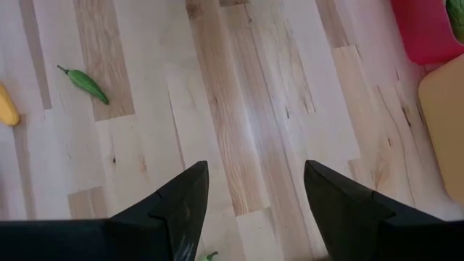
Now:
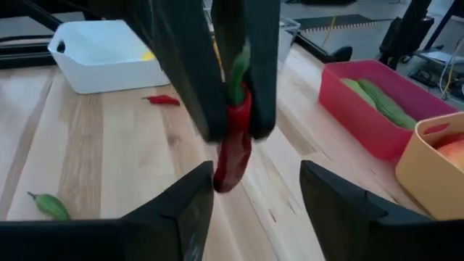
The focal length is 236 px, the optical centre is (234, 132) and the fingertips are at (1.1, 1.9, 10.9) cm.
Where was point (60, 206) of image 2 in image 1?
[93, 85]
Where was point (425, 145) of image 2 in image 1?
out of view
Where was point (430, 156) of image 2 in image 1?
out of view
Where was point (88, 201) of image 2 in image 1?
[117, 78]
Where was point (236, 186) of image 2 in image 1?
[258, 78]
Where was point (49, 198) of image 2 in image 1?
[80, 75]
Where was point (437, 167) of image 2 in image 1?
out of view
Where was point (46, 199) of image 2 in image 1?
[77, 77]
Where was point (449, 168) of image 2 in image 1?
out of view
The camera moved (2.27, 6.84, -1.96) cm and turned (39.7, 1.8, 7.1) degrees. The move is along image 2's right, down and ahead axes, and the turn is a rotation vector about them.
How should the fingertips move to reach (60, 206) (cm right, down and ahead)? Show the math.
In image 1: (93, 85)
Lens distortion: small
Corrected for the turn = (93, 85) rotated by (-39.7, -1.8, -7.1) degrees = (67, 284)
Parallax in y = 284 - 206 = 78 px
Pixels from centre = 284 - 132 = 152 px
Depth = (focal length × move down - pixels from centre × move ahead) / parallax = (236 × 6.84 - 152 × (-1.96)) / 78 = (1614.24 - (-297.92)) / 78 = 1912.16 / 78 = 24.5 cm
Right of the camera ≈ -18.3 cm
Down from the camera ≈ 7.8 cm
From the fingertips = (right, down, depth) - fingertips = (-18.3, 7.8, 24.5) - (1.1, 1.9, 10.9) = (-19.4, 5.9, 13.6) cm
Would closing now pinch that exact spot? no
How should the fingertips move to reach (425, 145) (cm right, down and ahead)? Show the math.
In image 1: out of view, so can't triangulate
Estimated depth ≈ 26.4 cm
Right of the camera ≈ 21.6 cm
Down from the camera ≈ 1.4 cm
From the fingertips = (right, down, depth) - fingertips = (21.6, 1.4, 26.4) - (1.1, 1.9, 10.9) = (20.5, -0.5, 15.5) cm
Would closing now pinch that exact spot? no
